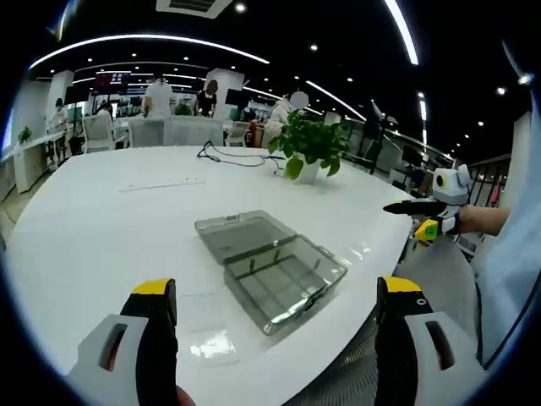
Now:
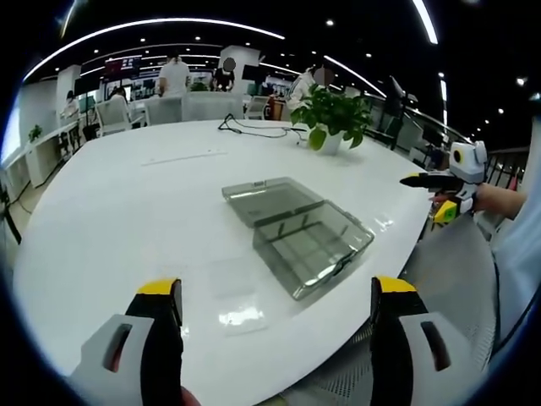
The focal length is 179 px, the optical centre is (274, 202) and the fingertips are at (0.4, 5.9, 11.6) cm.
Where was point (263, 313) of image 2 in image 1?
[234, 347]
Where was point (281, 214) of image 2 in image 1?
[253, 250]
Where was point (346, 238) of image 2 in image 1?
[319, 271]
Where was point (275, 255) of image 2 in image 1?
[244, 293]
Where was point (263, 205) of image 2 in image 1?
[235, 241]
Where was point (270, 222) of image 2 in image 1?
[240, 258]
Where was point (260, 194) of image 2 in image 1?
[233, 228]
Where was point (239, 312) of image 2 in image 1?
[211, 345]
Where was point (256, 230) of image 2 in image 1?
[226, 267]
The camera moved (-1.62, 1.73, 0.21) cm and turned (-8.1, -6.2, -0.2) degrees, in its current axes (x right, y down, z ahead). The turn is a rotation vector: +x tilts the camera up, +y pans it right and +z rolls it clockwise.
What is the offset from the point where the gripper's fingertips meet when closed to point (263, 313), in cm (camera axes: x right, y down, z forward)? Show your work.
Match in image 1: (234, 347)
Lens distortion: too large to triangulate
Estimated depth ~ 17.7 cm
Right of the camera ~ -1.3 cm
Down from the camera ~ 12.8 cm
From the fingertips = (right, down, depth) - fingertips = (-1.3, 12.8, 17.7) - (0.4, 5.9, 11.6) = (-1.7, 6.9, 6.1) cm
Between the fingers? no
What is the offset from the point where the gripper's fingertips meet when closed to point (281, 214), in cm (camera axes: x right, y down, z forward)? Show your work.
Match in image 1: (253, 250)
Lens distortion: small
Without the rotation = (253, 250) rotated by (8.1, 6.2, 0.2) degrees = (273, 223)
Parallax in y = 223 - 214 = 9 px, too small to triangulate
Estimated depth ~ 27.2 cm
Right of the camera = (x - centre x) * depth / focal length = (281 - 274) * 27.2 / 179 = 1.1 cm
Down from the camera = (y - centre y) * depth / focal length = (214 - 202) * 27.2 / 179 = 1.8 cm
From the fingertips = (right, down, depth) - fingertips = (1.1, 1.8, 27.2) - (0.4, 5.9, 11.6) = (0.7, -4.1, 15.6) cm
Between the fingers? no
